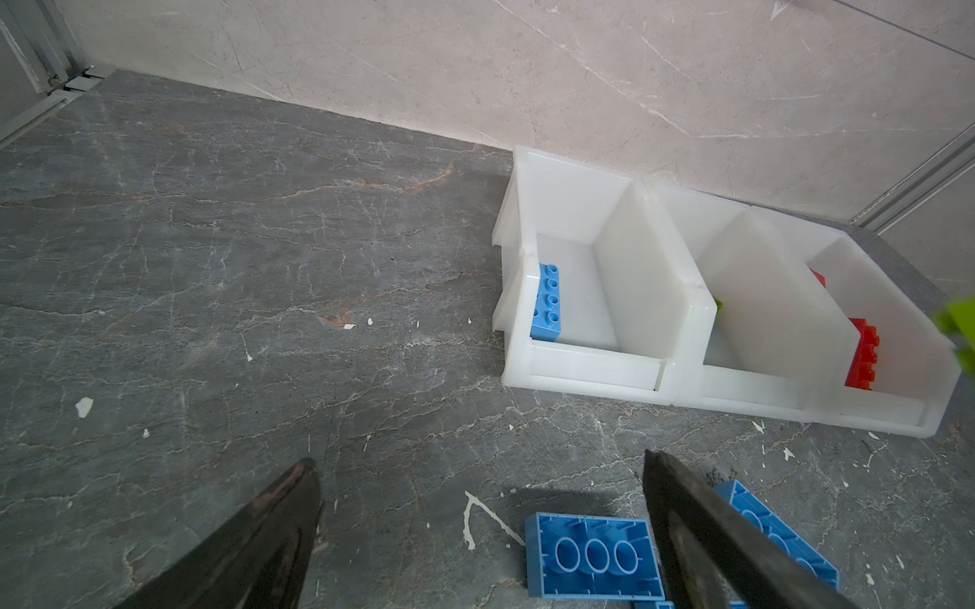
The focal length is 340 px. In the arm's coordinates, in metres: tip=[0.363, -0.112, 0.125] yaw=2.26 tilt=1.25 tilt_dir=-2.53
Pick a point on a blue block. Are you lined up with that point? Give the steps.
Blue block: pixel (590, 556)
Going straight down, the gripper lands at: (433, 557)
Offset right in the picture ≈ 0.078 m
Offset up in the picture ≈ -0.001 m
Picture right, in the arm's axes = (cos(yaw), sin(yaw)) = (cos(2.26), sin(2.26)) = (-0.636, 0.772)
Picture up, in the arm's axes = (-sin(yaw), cos(yaw)) = (-0.772, -0.636)
Move = offset right × picture right + offset up × picture up = 0.078 × (-0.636, 0.772) + (-0.001) × (-0.772, -0.636) = (-0.049, 0.061) m
Goal = tip + move = (0.363, -0.112) + (-0.049, 0.061) = (0.314, -0.051) m
Length of the move = √((-0.049)² + 0.061²) = 0.078 m
Lined up (within 0.02 m)? 0.078 ≥ 0.02, so no
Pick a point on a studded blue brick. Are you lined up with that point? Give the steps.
Studded blue brick: pixel (780, 529)
Going straight down, the gripper lands at: (433, 557)
Offset right in the picture ≈ 0.201 m
Offset up in the picture ≈ 0.013 m
Picture right, in the arm's axes = (cos(yaw), sin(yaw)) = (cos(2.26), sin(2.26)) = (-0.636, 0.772)
Picture up, in the arm's axes = (-sin(yaw), cos(yaw)) = (-0.772, -0.636)
Move = offset right × picture right + offset up × picture up = 0.201 × (-0.636, 0.772) + 0.013 × (-0.772, -0.636) = (-0.138, 0.147) m
Goal = tip + move = (0.363, -0.112) + (-0.138, 0.147) = (0.225, 0.035) m
Length of the move = √((-0.138)² + 0.147²) = 0.202 m
Lined up (within 0.02 m)? 0.202 ≥ 0.02, so no
